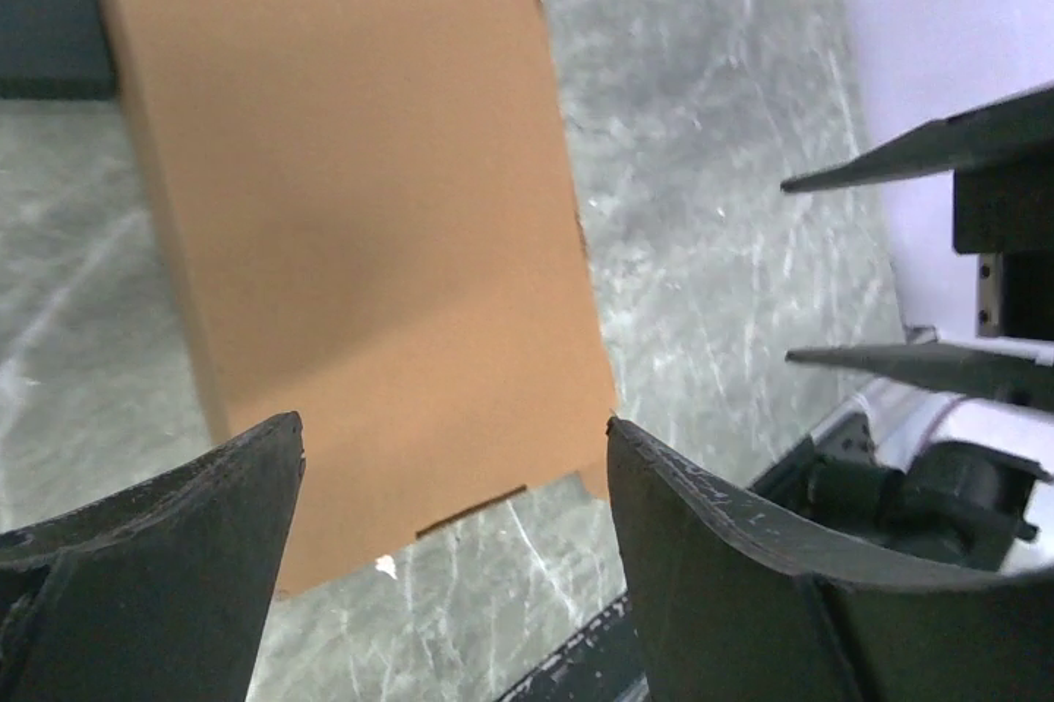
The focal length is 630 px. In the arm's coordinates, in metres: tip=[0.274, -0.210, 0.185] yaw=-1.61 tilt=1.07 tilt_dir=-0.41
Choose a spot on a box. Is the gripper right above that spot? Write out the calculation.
Box: at (349, 135)
Going straight down, the gripper lands at: (255, 411)
Offset right in the picture ≈ 0.014 m
Offset up in the picture ≈ 0.111 m
Picture right, in the arm's axes = (cos(yaw), sin(yaw)) = (cos(-1.61), sin(-1.61)) = (-0.039, -0.999)
Picture up, in the arm's axes = (-sin(yaw), cos(yaw)) = (0.999, -0.039)
Move = offset right · picture right + offset up · picture up = 0.014 · (-0.039, -0.999) + 0.111 · (0.999, -0.039) = (0.110, -0.018) m
Goal = tip + move = (0.274, -0.210) + (0.110, -0.018) = (0.384, -0.228) m
Distance to move = √(0.110² + (-0.018)²) = 0.111 m
Lined up (within 0.02 m)? 0.111 ≥ 0.02, so no
